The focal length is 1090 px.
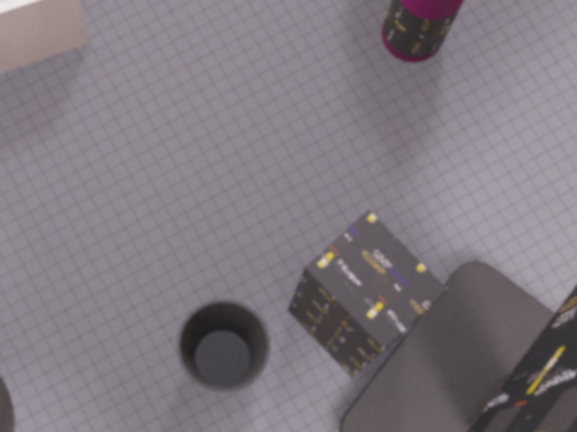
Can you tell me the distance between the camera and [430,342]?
40.03 inches

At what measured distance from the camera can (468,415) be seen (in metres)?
1.002

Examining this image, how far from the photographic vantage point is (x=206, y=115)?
1.069m

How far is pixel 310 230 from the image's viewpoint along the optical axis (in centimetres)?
104.7

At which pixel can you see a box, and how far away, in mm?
(363, 294), 838 mm

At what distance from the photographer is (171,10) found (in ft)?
3.595

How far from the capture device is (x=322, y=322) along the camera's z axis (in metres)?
0.934

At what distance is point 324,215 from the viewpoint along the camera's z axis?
1.052 m
